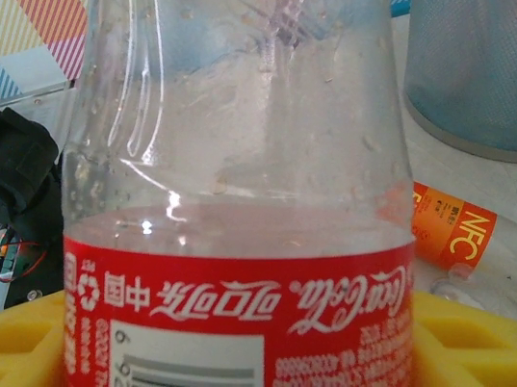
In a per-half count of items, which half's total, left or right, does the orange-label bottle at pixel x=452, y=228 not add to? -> Left.
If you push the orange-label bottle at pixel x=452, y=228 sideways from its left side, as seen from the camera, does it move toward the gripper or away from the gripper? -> Away from the gripper.
